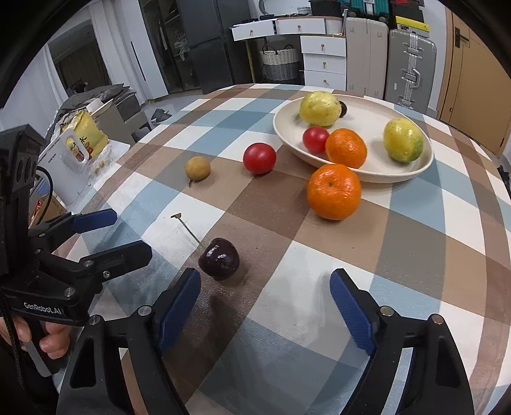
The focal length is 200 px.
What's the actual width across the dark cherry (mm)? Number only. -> 25
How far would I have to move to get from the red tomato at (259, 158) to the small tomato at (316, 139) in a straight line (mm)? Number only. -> 60
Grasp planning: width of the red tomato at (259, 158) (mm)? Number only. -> 31
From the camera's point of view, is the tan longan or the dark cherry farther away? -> tan longan
